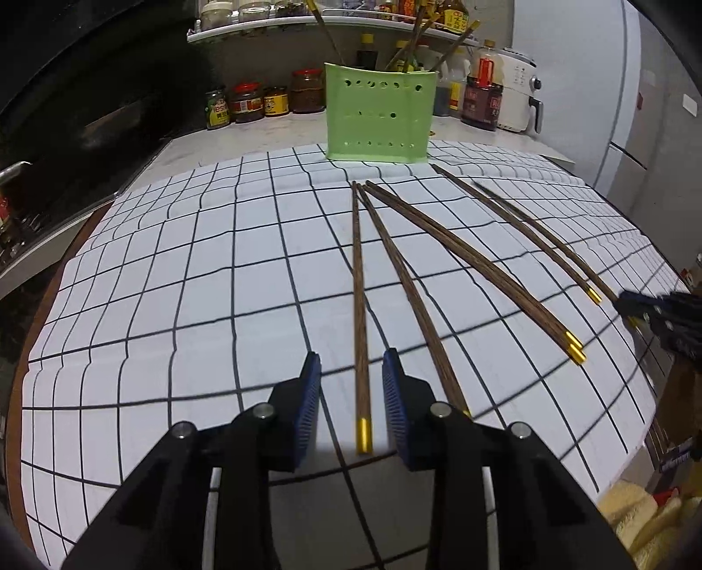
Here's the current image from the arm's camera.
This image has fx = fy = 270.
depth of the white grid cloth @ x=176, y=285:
165 millimetres.
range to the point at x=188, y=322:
144 millimetres.
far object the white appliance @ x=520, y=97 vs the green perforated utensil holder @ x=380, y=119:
The white appliance.
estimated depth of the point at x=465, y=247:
193 millimetres.
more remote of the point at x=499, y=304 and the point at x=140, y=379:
The point at x=499, y=304.
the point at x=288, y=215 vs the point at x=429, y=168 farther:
The point at x=429, y=168.
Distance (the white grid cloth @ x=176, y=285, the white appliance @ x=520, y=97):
981 millimetres.
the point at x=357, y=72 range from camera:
234 millimetres.
